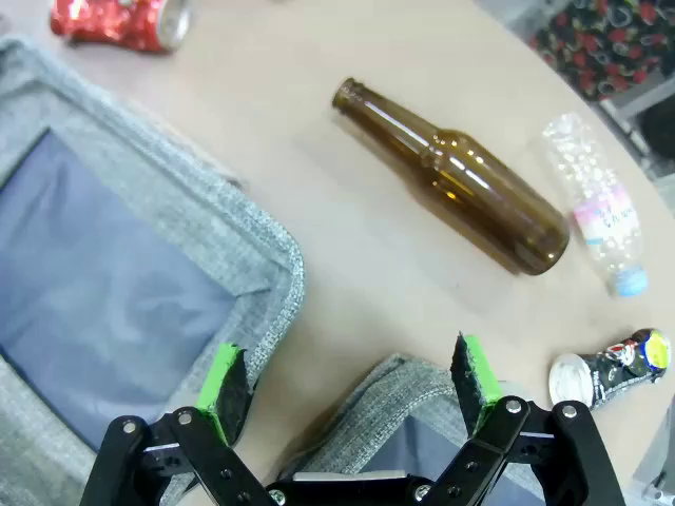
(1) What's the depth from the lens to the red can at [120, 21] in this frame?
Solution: 22.7 cm
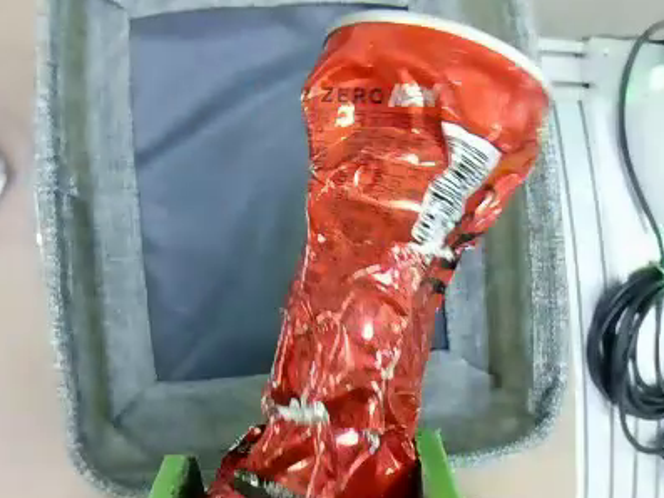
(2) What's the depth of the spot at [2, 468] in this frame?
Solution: 28.9 cm
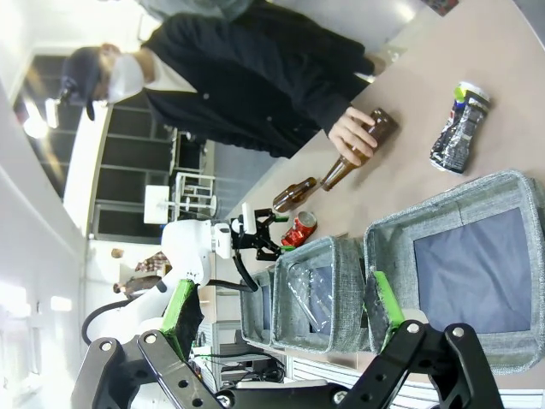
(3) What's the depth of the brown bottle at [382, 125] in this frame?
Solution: 54.8 cm
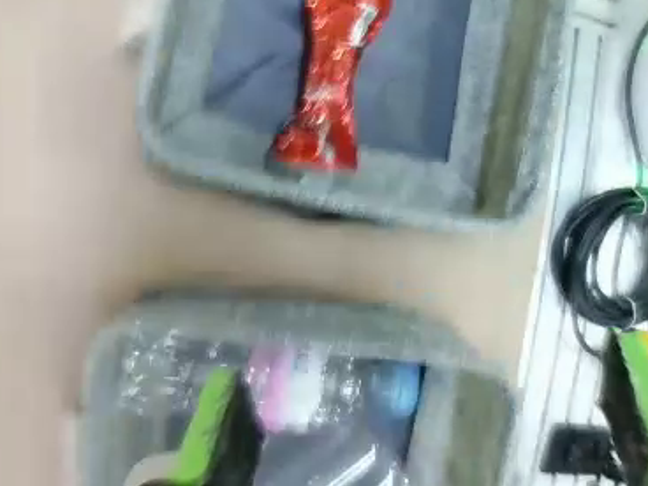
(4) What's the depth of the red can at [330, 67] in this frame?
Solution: 34.5 cm
